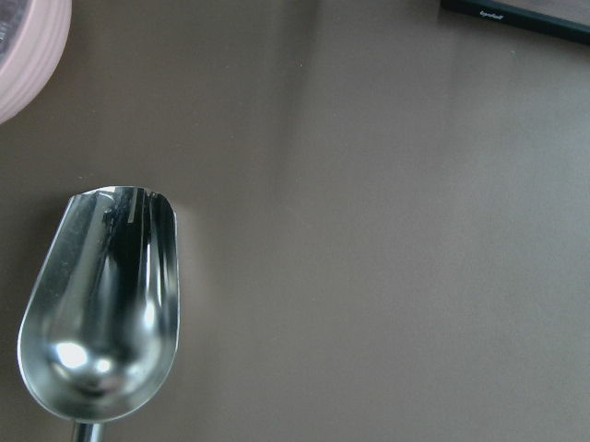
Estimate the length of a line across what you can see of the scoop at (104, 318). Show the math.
Physical size ≈ 14.7 cm
Endpoints: (71, 419), (148, 190)
Size in the image = √((148 − 71)² + (419 − 190)²) = 242 px
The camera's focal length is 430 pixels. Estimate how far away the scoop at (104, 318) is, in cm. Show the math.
Depth = focal length × physical size / size in the image = 430 × 14.7 / 242 = 26.1 cm
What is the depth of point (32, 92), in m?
0.240
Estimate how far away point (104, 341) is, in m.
0.269
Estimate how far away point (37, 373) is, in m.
0.256
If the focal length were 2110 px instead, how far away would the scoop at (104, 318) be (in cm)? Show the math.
Depth = focal length × physical size / size in the image = 2110 × 14.7 / 242 = 128.2 cm
